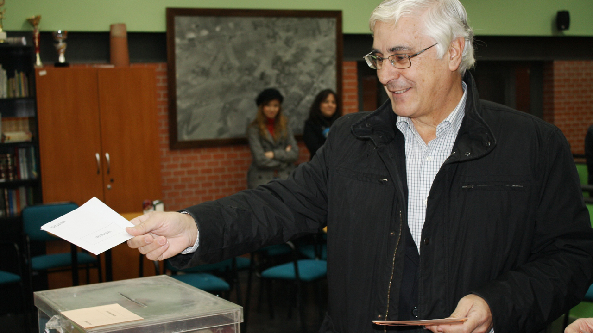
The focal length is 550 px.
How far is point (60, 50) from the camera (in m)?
5.059
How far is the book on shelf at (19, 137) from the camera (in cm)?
494.9
